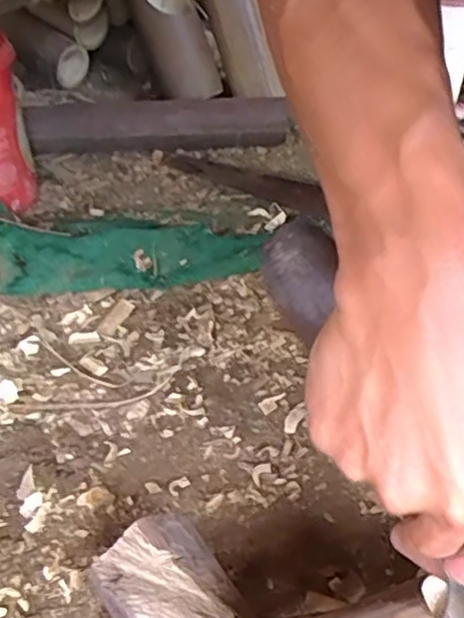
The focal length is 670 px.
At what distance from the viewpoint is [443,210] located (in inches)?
9.38

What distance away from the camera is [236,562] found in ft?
1.41

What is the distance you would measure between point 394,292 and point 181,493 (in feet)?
0.94

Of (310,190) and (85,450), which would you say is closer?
(85,450)

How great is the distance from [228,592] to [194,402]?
0.19 m

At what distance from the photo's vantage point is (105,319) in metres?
0.60

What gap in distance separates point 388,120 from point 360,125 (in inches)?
0.42

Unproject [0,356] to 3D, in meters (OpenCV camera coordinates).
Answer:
(-0.196, 0.041, 0.565)

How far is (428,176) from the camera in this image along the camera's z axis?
0.24 metres

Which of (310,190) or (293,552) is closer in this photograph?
(293,552)

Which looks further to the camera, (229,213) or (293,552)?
(229,213)

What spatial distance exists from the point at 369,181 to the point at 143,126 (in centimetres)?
58.6

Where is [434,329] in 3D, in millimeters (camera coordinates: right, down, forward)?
(70, 7, 232)

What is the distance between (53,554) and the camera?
430 millimetres

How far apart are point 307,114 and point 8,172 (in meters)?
0.48

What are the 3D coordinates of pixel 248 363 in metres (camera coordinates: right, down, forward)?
(0.014, 0.048, 0.573)

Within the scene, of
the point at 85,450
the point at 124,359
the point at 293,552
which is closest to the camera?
the point at 293,552

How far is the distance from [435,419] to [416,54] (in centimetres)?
13.5

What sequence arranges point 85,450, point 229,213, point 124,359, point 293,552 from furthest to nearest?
point 229,213 → point 124,359 → point 85,450 → point 293,552

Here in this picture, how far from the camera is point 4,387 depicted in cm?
52.7

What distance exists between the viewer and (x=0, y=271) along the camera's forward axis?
2.016ft

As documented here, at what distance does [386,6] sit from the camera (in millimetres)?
265

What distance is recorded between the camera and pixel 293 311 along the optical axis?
0.29 meters
